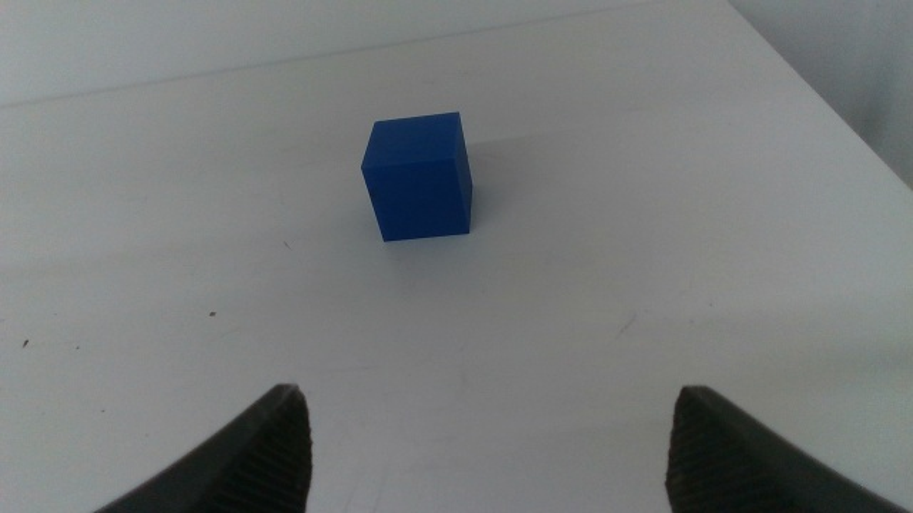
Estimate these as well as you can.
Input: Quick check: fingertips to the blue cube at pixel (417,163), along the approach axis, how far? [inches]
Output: around 9.0 inches
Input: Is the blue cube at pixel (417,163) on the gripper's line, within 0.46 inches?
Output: no
